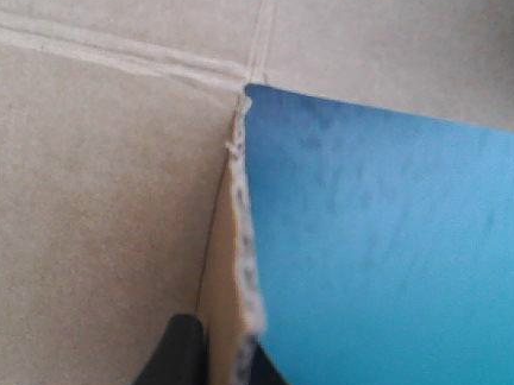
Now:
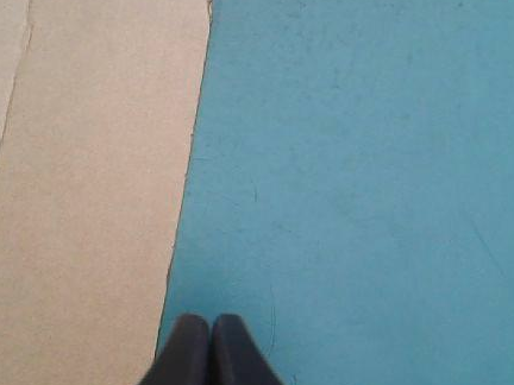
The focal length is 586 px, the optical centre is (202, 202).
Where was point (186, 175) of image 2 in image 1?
out of view
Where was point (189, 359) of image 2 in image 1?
on the gripper
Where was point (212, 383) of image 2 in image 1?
on the gripper
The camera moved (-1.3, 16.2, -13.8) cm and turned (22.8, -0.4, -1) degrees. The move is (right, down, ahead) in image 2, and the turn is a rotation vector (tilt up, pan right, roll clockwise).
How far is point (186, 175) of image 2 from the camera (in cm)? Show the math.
Same point in image 1: out of view, so can't triangulate
Depth ≈ 30.8 cm
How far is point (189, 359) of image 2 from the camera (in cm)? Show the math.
Same point in image 1: it moves with the camera, so can't triangulate
Depth ≈ 9.7 cm
